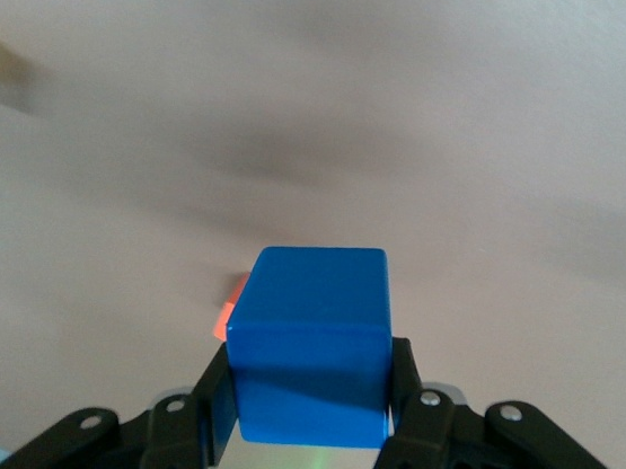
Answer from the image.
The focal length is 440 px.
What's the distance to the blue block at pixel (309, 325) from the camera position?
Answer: 12.9 centimeters.
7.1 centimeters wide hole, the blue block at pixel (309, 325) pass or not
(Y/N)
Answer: Y.
